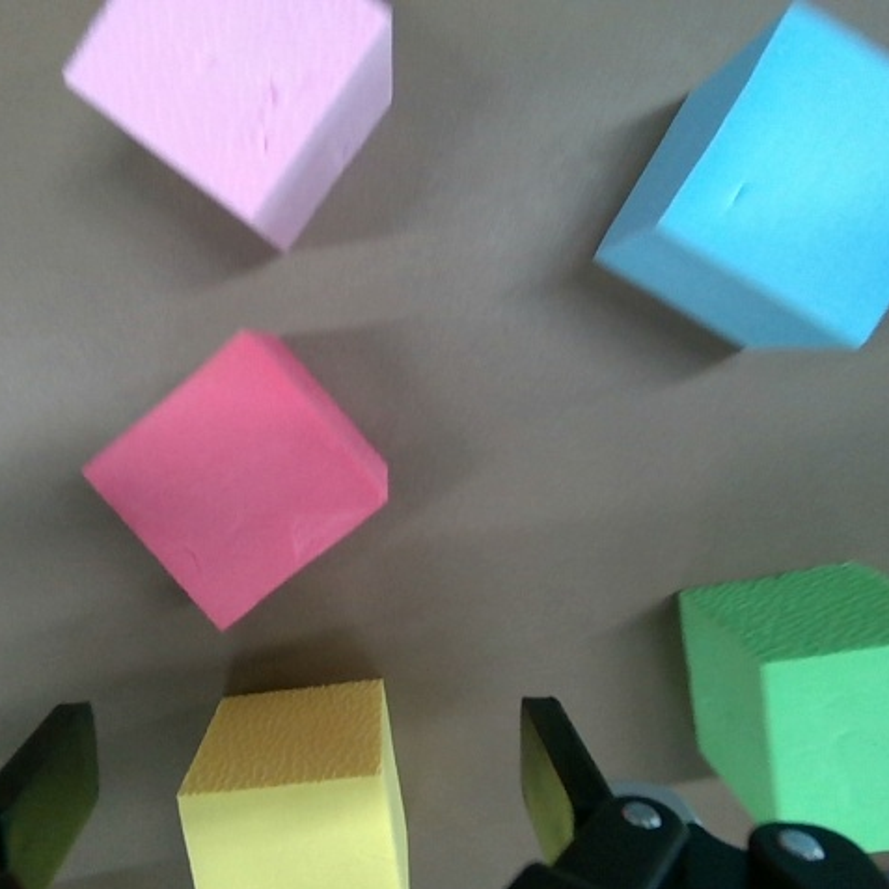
### With the green cube located at [819, 670] as the reference, is the small matte yellow foam cube located at [287, 796] to its left or right in the image?
left

### In the image, which vertical direction moves the gripper toward the small matte yellow foam cube located at [287, 796]?
down

